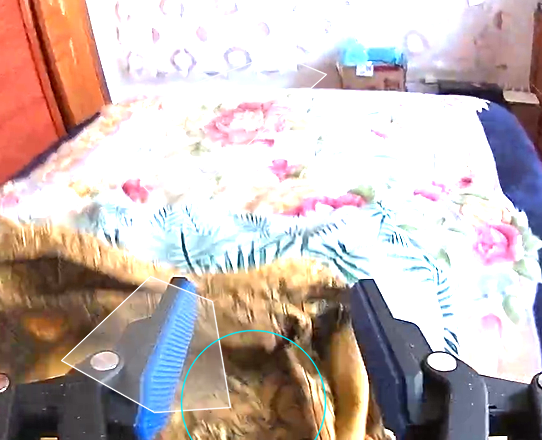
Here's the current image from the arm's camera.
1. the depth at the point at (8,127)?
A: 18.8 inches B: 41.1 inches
B
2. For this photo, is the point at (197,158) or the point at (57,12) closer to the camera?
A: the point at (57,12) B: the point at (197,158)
B
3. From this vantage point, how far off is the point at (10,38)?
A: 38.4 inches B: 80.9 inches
A
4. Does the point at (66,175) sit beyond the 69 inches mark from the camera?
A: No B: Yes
A
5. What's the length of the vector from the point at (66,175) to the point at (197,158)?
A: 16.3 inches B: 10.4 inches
A
